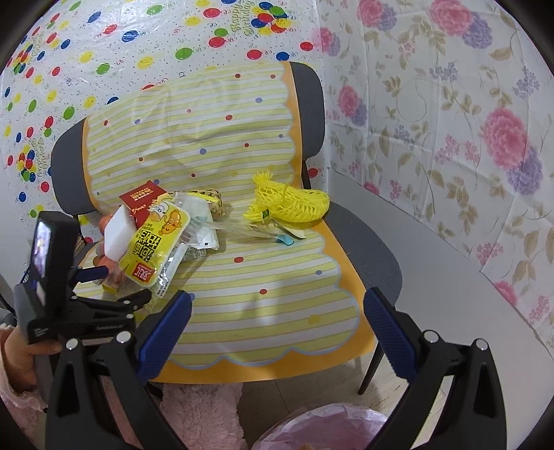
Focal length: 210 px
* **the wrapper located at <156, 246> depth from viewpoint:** 0.255 meters.
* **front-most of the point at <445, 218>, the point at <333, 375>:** The point at <445, 218>.
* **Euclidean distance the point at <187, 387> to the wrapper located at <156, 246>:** 0.231 meters.
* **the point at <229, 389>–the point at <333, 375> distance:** 0.384 meters.
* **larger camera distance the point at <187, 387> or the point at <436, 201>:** The point at <436, 201>.
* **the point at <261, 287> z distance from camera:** 0.276 meters.
